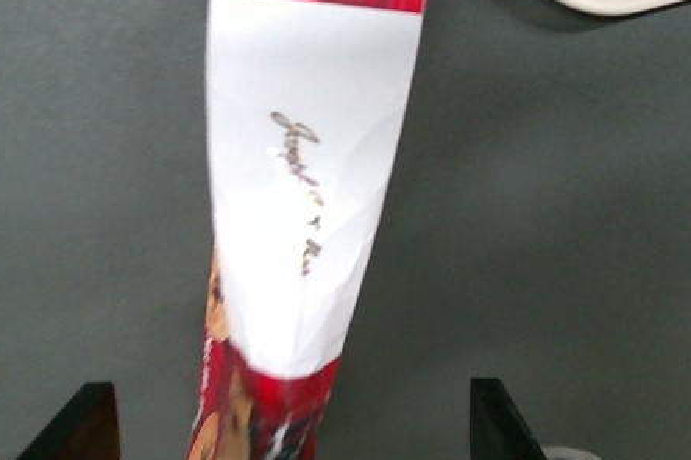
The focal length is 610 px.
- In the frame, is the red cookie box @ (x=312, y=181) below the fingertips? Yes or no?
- No.
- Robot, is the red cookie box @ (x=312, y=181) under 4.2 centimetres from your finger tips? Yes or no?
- No.
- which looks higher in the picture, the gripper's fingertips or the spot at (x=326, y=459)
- The gripper's fingertips.
